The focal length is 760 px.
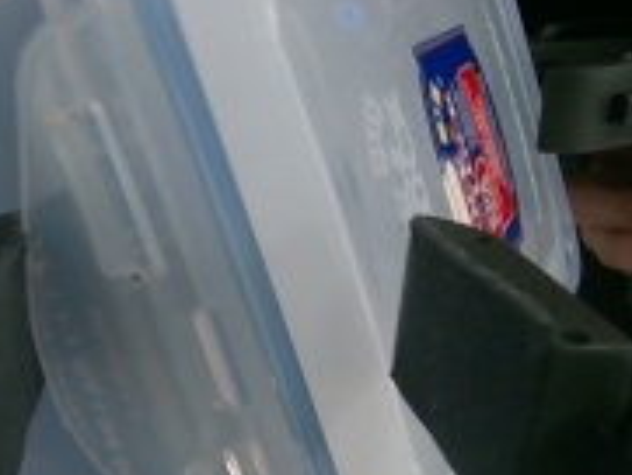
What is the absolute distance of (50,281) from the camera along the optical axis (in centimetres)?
9.5

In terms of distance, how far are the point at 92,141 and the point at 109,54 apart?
10mm

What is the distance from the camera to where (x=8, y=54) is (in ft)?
0.302

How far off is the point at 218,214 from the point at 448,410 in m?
0.039

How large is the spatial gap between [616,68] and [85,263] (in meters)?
0.182

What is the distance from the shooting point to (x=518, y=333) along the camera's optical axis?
0.283 feet

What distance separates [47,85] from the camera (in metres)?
0.085

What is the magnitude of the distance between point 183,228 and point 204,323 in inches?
0.45

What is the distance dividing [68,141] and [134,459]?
44 millimetres

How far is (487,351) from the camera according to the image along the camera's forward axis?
0.092m

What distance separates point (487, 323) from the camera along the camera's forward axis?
9.2 centimetres

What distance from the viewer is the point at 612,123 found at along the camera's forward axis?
0.232 meters

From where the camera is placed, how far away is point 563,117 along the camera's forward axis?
8.82 inches

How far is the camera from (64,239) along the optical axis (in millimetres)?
92

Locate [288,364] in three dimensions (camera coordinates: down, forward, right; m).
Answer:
(0.015, 0.091, -0.004)

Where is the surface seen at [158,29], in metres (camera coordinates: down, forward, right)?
(-0.022, 0.081, -0.017)

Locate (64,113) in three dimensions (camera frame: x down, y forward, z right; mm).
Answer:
(-14, 85, -29)
